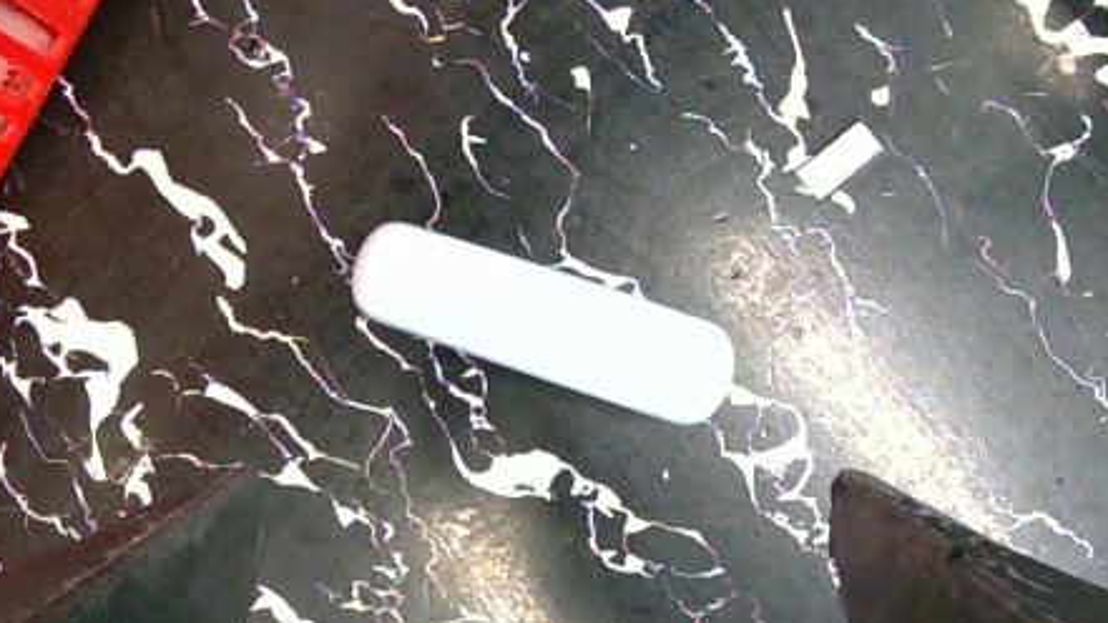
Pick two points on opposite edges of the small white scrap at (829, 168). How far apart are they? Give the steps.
Physical size: about 2.7 cm
Endpoints: (804, 191), (870, 133)
Size in the image = sqrt((870 - 804)^2 + (191 - 133)^2) = 88 px
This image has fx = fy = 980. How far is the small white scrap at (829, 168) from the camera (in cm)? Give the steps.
Depth = focal length * physical size / size in the image = 980 * 2.7 / 88 = 30.1 cm
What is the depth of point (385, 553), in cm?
30.3
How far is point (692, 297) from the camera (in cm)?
29.9
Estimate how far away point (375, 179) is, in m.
0.300
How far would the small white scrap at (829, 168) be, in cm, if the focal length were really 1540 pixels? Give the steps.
Depth = focal length * physical size / size in the image = 1540 * 2.7 / 88 = 47.2 cm
